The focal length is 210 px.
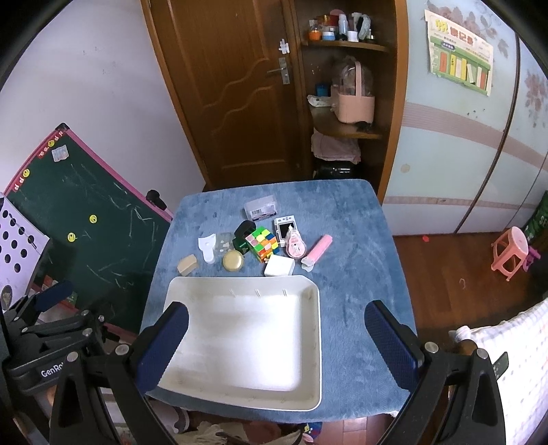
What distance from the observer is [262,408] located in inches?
9.96

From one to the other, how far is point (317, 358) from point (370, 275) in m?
0.231

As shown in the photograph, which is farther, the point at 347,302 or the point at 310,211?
the point at 310,211

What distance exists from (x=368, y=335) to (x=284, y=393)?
7.97 inches

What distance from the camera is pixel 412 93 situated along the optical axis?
52.1cm

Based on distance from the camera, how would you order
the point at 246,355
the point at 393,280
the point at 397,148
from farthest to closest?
the point at 397,148
the point at 393,280
the point at 246,355

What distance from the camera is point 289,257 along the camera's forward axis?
0.473 metres

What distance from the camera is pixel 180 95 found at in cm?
108.2

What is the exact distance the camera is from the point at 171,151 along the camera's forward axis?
1188mm

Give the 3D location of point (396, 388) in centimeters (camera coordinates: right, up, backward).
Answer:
(23.4, -28.9, -29.0)

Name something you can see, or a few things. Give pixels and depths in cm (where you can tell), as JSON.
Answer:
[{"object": "clear case", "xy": [261, 206]}, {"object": "blue-covered table", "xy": [360, 308], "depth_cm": 40.7}, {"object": "colour cube", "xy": [262, 244], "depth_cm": 47.8}, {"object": "green chalkboard", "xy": [86, 240]}, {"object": "pink tube", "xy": [319, 252], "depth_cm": 47.9}, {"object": "white tray", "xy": [192, 294], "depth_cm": 46.6}]

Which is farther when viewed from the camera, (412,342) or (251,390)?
(251,390)

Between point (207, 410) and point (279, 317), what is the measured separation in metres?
0.265

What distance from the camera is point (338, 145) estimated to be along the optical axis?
3.586 ft

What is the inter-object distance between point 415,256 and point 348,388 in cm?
113.9

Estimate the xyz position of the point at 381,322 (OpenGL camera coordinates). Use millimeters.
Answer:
(52, -40, -90)

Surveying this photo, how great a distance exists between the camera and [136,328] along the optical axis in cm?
54.3

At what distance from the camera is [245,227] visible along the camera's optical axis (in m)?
0.551
